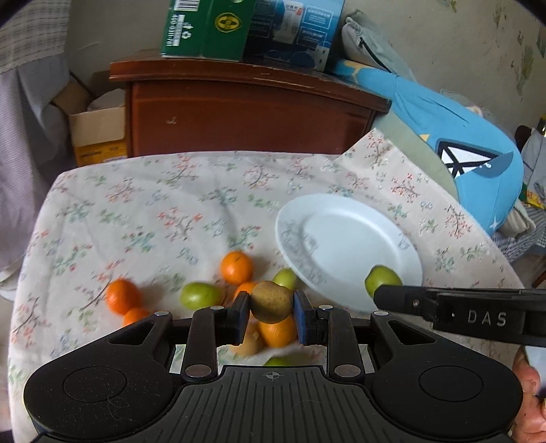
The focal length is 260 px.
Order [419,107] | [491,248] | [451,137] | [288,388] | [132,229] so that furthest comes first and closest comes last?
[419,107]
[451,137]
[491,248]
[132,229]
[288,388]

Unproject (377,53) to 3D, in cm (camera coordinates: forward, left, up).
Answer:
(42.2, -22.8, 40.3)

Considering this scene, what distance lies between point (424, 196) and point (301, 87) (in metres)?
0.271

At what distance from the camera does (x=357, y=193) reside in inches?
16.55

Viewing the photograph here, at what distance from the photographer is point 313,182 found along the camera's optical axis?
1.354 ft

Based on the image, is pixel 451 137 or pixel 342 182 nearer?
pixel 451 137

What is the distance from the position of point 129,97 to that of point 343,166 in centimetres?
40.3

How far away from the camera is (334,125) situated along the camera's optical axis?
443mm

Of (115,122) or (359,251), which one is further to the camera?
(115,122)

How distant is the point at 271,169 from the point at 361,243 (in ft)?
0.604

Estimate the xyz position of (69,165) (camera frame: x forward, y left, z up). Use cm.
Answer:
(41.1, 44.8, 15.4)

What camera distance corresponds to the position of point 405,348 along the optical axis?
6.4 centimetres

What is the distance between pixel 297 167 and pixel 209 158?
160mm

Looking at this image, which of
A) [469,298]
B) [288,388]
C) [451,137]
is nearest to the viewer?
[288,388]

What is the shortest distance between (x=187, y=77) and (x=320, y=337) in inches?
13.58

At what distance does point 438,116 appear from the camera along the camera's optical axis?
1.095 ft

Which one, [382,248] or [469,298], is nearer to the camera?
[469,298]

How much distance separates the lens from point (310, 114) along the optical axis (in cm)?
40.9

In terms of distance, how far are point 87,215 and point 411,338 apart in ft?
1.116

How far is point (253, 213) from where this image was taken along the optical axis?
332mm

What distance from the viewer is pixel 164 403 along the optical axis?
0.045m

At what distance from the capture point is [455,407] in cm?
3.8

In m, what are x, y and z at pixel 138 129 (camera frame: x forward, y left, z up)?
(0.321, 0.203, 0.160)
